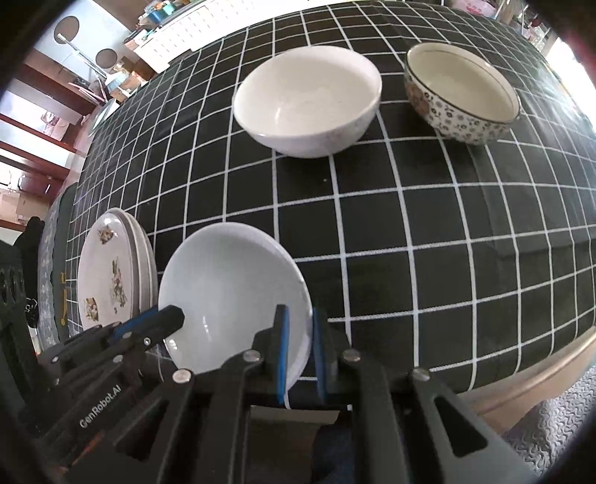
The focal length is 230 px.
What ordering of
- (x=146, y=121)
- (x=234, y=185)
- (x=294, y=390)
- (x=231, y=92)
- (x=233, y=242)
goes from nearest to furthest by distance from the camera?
(x=233, y=242) < (x=294, y=390) < (x=234, y=185) < (x=231, y=92) < (x=146, y=121)

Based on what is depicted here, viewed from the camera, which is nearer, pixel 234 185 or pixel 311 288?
pixel 311 288

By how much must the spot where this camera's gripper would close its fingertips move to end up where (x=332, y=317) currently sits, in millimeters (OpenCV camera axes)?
(23, 11, 33)

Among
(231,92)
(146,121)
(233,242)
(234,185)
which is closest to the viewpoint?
(233,242)

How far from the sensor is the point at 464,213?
0.143 meters

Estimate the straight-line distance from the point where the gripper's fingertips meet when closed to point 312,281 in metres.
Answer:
0.044

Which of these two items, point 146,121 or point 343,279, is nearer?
point 343,279

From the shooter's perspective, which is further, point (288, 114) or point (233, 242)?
point (288, 114)

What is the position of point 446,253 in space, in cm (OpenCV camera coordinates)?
(10.9, 0.0, 14.5)

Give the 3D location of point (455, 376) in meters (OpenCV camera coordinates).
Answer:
(0.120, 0.096, 0.127)

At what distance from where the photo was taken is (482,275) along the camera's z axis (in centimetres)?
13.3

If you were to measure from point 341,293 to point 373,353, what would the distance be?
0.169 feet

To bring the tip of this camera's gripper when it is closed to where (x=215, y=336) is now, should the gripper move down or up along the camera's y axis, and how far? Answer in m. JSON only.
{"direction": "down", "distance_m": 0.027}

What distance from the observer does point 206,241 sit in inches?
5.59

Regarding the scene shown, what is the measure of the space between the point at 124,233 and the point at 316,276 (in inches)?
7.25

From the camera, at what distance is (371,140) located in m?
0.172

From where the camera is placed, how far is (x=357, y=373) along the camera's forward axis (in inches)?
2.66

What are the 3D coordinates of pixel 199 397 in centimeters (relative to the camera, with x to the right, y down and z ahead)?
(-3.5, 5.0, 6.2)

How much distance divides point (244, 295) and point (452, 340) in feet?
0.523

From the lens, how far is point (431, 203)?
152 millimetres

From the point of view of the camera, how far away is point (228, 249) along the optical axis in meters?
0.144

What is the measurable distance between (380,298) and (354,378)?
96 millimetres

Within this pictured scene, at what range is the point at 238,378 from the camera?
6.4 centimetres

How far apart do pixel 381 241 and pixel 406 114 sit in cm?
12.6

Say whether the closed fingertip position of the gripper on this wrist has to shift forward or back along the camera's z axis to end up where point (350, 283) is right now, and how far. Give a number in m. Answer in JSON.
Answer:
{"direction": "forward", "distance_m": 0.033}

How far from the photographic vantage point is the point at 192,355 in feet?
0.471

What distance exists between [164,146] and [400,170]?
290 millimetres
